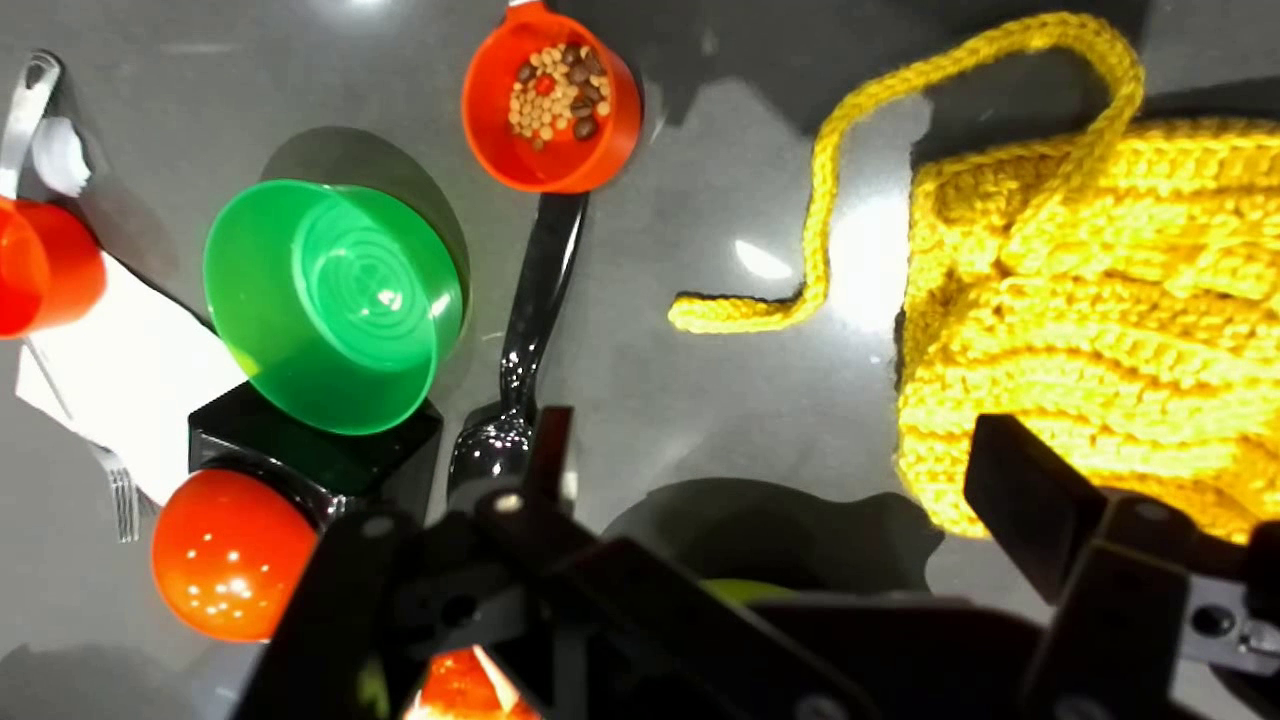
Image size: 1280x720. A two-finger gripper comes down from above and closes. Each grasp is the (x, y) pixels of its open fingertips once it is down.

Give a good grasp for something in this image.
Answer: [[386, 255], [487, 223]]

